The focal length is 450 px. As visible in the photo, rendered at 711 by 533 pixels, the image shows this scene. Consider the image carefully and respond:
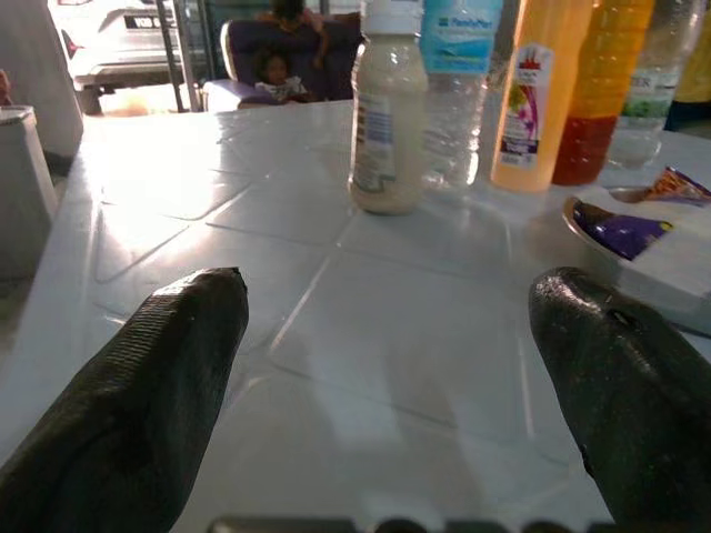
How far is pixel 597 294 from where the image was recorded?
0.081m

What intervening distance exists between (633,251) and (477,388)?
0.130m

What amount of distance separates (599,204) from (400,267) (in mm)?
141

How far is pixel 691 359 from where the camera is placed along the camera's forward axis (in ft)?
0.210

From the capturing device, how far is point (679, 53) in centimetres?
41.6

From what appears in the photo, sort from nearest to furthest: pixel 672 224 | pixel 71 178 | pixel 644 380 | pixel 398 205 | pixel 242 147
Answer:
pixel 644 380, pixel 672 224, pixel 398 205, pixel 71 178, pixel 242 147

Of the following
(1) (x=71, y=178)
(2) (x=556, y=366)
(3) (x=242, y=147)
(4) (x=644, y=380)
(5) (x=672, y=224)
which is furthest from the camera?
(3) (x=242, y=147)

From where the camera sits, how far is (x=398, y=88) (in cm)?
30.1

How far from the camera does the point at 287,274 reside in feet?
0.879

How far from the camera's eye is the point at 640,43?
370 mm

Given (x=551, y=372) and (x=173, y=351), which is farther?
(x=551, y=372)

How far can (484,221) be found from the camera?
0.343 m

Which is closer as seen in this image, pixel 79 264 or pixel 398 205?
pixel 79 264

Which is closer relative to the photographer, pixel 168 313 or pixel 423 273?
pixel 168 313

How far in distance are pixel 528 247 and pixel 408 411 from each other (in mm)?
176

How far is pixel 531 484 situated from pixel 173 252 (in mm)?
244

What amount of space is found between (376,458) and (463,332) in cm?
8.5

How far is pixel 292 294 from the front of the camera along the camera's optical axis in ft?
0.816

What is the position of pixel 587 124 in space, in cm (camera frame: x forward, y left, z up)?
(38.8, -19.5, 12.0)

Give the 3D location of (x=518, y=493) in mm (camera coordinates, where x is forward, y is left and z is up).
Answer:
(145, -51, -74)

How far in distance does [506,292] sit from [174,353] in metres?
0.217

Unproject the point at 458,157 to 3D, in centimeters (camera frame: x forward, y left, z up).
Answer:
(38.0, -8.3, 9.0)

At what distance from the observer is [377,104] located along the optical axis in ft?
1.011
